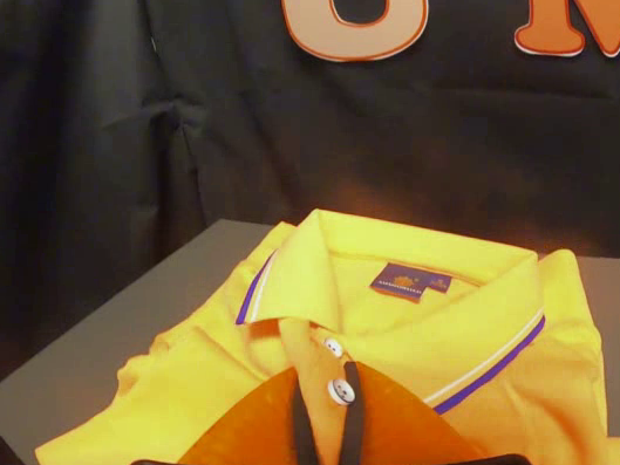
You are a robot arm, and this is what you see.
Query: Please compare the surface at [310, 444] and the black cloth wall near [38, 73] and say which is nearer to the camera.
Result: The surface at [310, 444] is closer.
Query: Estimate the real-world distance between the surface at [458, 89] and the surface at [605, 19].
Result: Approximately 12.6 inches.
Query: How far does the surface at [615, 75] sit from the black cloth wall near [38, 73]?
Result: That's roughly 39.1 inches.
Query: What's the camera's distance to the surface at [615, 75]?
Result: 16.1 inches.
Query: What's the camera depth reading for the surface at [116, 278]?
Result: Roughly 28.4 inches.
